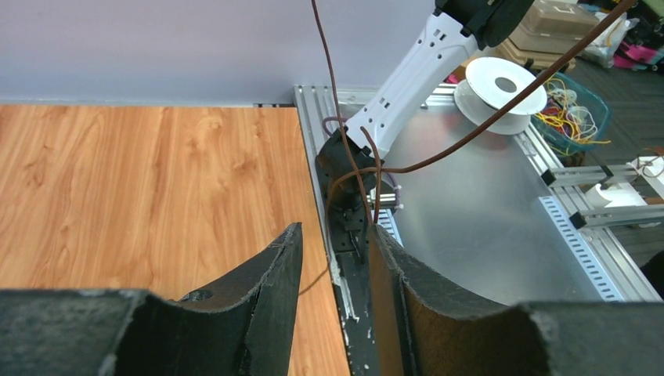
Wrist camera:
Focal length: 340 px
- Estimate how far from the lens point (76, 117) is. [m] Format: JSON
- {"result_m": 0.594}
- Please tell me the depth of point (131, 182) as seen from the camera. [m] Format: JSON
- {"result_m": 0.540}
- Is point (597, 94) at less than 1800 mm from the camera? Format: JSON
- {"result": false}
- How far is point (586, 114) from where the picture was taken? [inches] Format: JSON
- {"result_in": 44.3}
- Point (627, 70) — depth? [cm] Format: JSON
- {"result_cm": 311.2}
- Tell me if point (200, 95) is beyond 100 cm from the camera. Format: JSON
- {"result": false}
